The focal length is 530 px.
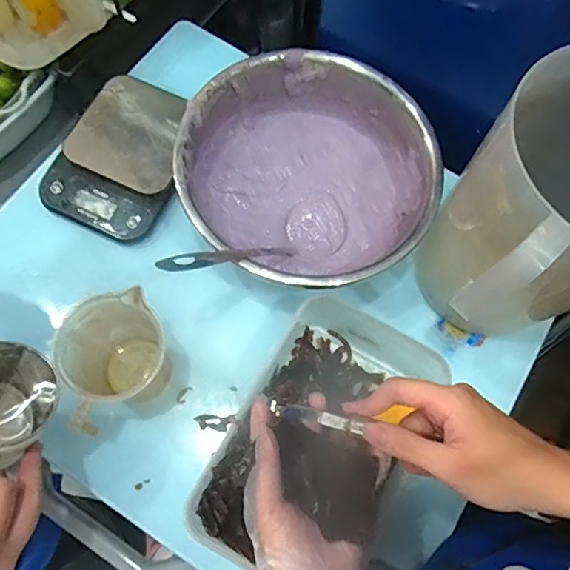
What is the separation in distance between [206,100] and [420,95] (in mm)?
338

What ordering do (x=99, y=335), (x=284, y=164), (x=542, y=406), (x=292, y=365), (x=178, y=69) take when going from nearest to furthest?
(x=99, y=335) < (x=292, y=365) < (x=284, y=164) < (x=178, y=69) < (x=542, y=406)

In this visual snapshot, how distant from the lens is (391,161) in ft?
2.008

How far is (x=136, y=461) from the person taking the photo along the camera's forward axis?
0.531m

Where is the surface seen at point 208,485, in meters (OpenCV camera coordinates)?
(-0.070, 0.184, 0.483)

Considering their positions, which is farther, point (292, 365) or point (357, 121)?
point (357, 121)

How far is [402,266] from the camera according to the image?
0.616 meters

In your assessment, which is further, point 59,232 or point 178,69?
point 178,69

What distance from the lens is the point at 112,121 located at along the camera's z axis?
24.04 inches

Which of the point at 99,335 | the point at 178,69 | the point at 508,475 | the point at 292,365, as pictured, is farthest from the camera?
the point at 178,69

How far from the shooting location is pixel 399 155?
0.610 m

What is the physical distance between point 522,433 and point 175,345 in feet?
1.158

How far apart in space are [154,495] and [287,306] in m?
0.236

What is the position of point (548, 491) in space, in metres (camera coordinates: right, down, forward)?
(0.166, 0.130, 0.333)

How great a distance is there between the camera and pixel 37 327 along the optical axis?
1.911ft

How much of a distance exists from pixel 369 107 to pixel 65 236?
376 mm

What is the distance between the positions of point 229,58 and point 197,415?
471mm

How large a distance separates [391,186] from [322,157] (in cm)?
8.8

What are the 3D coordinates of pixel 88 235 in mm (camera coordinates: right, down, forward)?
(-225, -57, 605)

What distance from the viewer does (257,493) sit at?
38.6cm

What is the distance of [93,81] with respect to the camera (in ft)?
2.384

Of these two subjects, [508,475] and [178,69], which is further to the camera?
[178,69]

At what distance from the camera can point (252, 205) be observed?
599 mm
